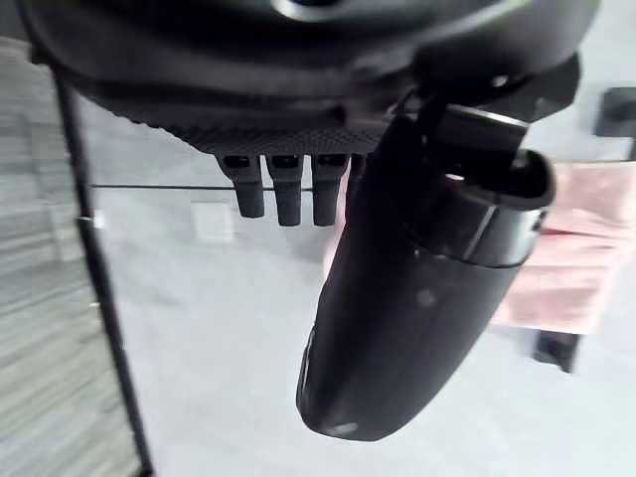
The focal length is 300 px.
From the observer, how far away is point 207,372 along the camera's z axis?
32.57 inches

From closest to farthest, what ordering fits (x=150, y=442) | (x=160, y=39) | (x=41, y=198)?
(x=160, y=39), (x=41, y=198), (x=150, y=442)

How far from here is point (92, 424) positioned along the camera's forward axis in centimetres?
77.1

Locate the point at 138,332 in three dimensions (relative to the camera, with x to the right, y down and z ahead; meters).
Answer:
(-0.558, 0.228, 0.875)

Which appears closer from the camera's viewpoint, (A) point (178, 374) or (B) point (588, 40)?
(B) point (588, 40)

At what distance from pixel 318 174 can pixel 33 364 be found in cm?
85.5

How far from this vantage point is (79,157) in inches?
26.28

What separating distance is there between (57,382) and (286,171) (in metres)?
0.887

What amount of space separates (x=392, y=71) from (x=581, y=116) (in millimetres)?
482

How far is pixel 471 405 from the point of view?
0.568 meters

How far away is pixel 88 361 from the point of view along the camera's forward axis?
745 millimetres

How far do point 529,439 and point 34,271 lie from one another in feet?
3.353

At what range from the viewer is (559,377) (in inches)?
19.53

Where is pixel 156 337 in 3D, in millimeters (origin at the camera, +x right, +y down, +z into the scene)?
(-502, 240, 867)

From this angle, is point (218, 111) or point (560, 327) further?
point (560, 327)

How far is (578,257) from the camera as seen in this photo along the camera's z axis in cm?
36.7

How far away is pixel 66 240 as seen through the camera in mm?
668

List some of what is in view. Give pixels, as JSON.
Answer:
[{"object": "towel", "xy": [575, 268]}]
